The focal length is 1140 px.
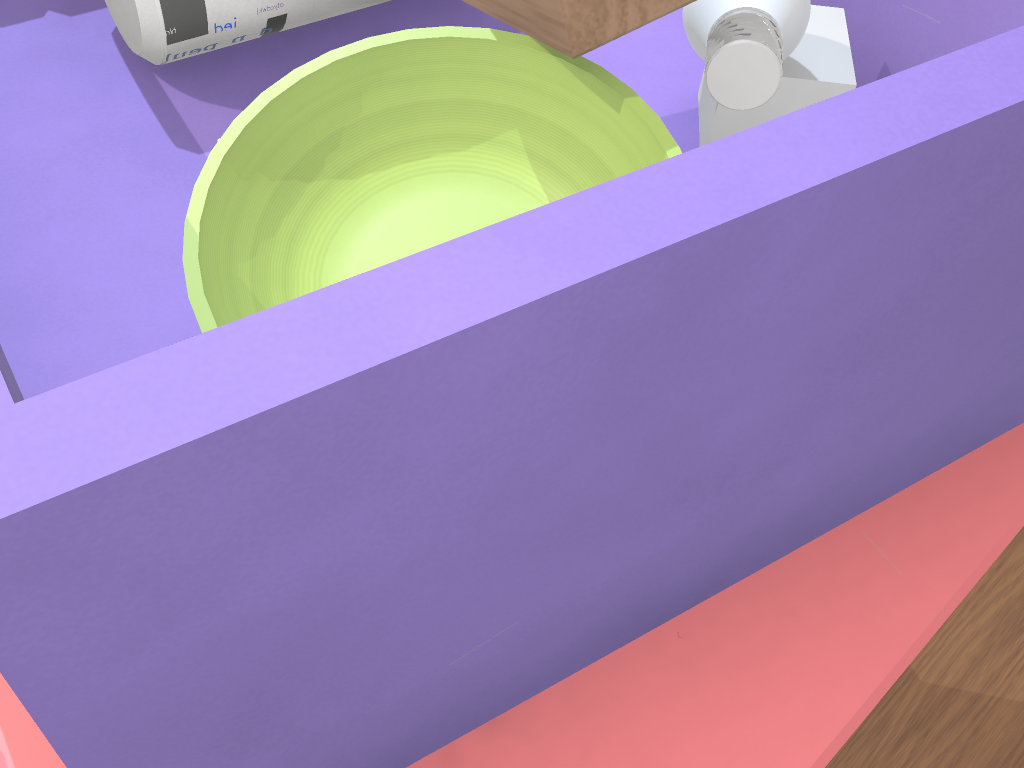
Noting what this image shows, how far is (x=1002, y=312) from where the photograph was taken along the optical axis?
200 millimetres

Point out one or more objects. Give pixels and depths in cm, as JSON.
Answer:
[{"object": "bulb", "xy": [745, 45], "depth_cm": 24.1}]

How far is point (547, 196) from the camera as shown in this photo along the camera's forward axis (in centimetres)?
24.9

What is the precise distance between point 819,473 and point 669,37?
0.584 ft

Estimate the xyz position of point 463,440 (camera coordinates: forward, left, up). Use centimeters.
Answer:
(13.0, 0.6, -0.6)

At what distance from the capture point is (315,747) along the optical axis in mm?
176

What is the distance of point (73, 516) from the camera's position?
0.102 m

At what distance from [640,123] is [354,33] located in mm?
130

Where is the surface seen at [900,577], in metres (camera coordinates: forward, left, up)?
(0.240, -0.082, -0.041)

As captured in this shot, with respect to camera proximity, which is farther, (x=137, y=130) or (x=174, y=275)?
(x=137, y=130)

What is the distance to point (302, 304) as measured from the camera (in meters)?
0.114

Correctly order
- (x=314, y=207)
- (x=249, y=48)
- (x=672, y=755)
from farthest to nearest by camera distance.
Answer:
(x=249, y=48) → (x=314, y=207) → (x=672, y=755)

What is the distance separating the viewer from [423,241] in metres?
0.245

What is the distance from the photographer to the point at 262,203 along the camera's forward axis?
0.782 feet

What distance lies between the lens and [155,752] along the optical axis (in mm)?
147

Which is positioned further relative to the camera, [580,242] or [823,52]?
[823,52]

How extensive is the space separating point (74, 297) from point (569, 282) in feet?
0.592
